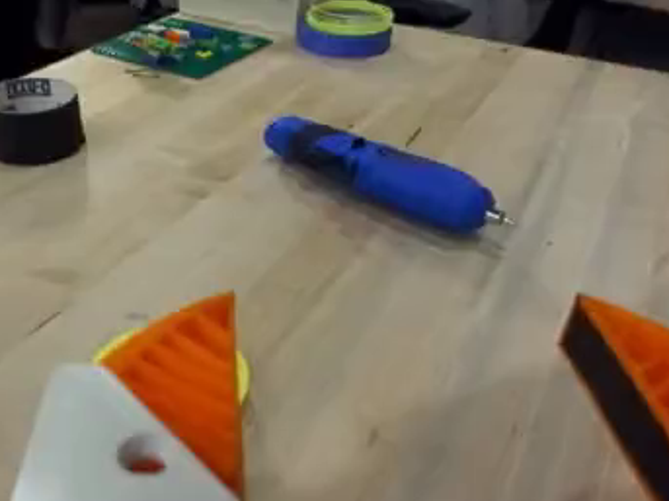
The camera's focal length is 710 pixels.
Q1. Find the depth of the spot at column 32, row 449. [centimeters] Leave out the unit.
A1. 12.6

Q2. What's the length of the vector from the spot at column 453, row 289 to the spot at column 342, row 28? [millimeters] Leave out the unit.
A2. 487

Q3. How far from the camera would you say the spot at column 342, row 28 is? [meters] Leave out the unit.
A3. 0.879

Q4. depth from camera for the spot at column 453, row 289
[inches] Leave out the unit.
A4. 19.6

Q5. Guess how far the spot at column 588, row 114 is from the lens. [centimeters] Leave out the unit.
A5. 78.7

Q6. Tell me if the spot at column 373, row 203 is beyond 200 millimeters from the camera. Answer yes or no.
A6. yes

